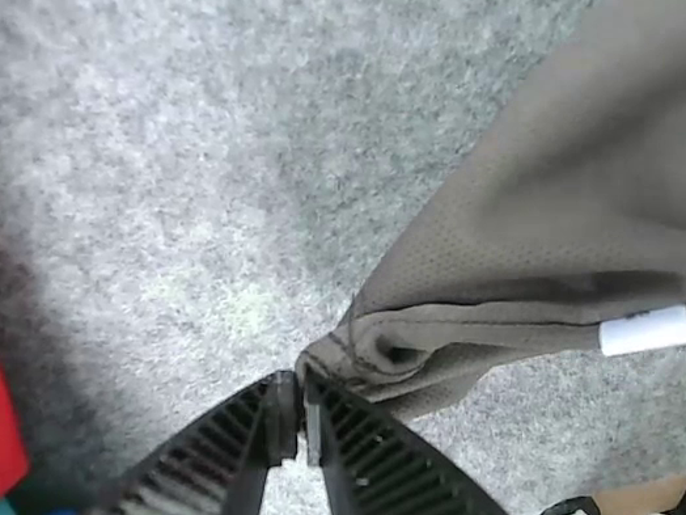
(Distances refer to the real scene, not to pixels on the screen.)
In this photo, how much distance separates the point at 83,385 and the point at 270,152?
0.273 feet

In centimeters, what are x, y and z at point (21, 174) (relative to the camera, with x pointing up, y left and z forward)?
(1.9, 7.2, 13.4)

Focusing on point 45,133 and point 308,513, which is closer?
point 45,133

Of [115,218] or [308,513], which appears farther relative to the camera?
[308,513]

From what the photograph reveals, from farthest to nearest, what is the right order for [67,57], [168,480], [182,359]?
[182,359] > [67,57] > [168,480]

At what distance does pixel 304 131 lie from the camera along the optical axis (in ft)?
0.437

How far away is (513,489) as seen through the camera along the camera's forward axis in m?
0.177

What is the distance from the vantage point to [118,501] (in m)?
0.082

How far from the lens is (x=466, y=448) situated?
0.169m

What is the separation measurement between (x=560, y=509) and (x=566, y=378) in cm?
5.0

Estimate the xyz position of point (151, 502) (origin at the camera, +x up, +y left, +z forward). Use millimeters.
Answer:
(-34, 26, 83)

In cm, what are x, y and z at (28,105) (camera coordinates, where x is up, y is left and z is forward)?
(3.3, 6.7, 12.7)

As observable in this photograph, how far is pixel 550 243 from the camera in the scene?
0.450 ft

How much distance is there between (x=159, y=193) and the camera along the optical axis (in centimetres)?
13.7

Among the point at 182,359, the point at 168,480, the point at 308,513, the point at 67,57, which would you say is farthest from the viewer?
the point at 308,513

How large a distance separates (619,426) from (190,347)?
0.405ft

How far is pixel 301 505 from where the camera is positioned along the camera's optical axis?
184 mm

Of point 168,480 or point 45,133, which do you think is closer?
point 168,480

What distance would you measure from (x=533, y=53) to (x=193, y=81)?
0.073 m

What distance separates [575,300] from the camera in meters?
0.145

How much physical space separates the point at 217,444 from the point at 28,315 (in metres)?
0.082

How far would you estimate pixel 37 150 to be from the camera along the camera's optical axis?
5.19 inches

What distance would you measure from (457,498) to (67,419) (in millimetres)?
124
